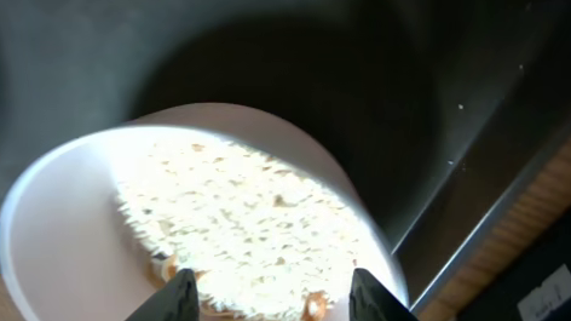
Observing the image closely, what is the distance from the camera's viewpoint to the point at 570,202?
0.451 feet

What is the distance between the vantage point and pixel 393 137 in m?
0.133

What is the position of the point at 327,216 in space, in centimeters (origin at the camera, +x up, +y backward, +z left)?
(-1.8, -13.0, -1.4)

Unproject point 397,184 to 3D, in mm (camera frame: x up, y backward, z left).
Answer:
(-9, -142, -40)

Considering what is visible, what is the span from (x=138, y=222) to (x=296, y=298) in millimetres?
67

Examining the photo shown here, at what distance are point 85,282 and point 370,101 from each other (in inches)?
4.88

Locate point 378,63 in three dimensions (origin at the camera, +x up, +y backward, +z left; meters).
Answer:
(0.030, -0.122, -0.028)

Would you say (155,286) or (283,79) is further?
(155,286)

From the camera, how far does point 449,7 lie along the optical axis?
113mm

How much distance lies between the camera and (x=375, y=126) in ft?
0.433

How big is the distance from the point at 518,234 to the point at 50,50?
0.179 meters

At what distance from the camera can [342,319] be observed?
0.145 metres

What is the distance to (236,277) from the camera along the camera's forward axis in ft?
0.486

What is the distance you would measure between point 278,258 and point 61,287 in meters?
0.080

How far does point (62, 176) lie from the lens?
12.0 centimetres

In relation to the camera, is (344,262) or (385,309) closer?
(385,309)

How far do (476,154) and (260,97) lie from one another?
0.074m

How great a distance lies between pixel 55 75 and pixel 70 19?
0.073 ft

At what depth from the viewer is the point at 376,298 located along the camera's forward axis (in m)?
0.077

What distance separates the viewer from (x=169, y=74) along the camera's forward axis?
131 mm

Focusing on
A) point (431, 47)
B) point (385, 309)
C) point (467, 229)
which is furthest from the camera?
point (467, 229)

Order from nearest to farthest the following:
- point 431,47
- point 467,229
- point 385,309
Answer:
1. point 385,309
2. point 431,47
3. point 467,229
